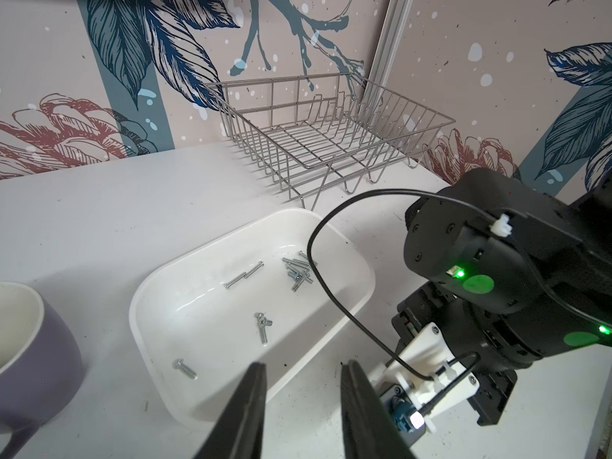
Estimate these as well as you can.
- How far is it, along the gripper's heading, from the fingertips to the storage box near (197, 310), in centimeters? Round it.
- About 17 centimeters.
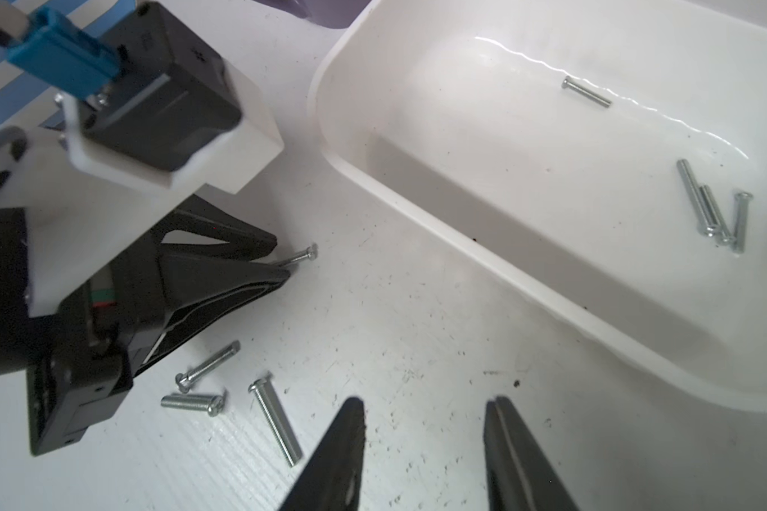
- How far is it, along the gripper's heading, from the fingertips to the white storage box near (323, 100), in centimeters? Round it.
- About 14 centimeters.
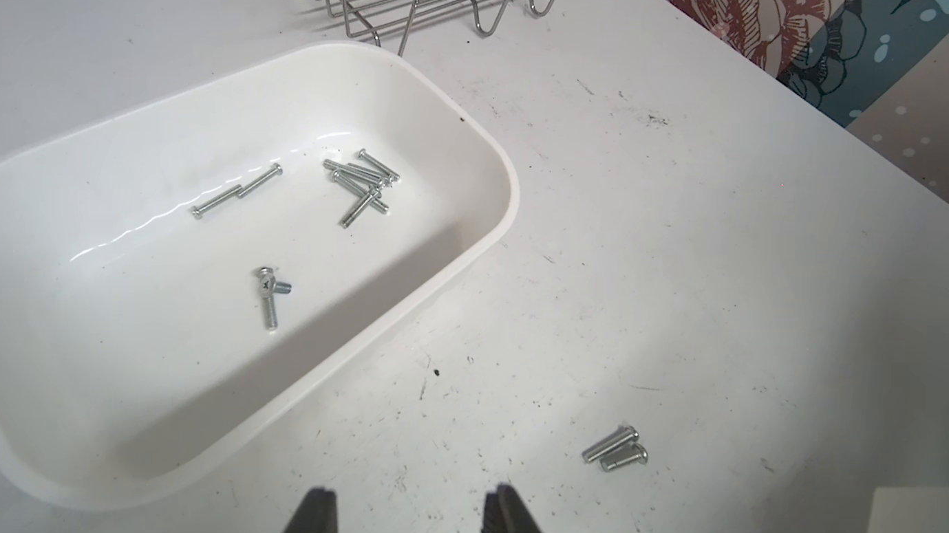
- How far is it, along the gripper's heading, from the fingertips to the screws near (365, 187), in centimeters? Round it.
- About 23 centimeters.
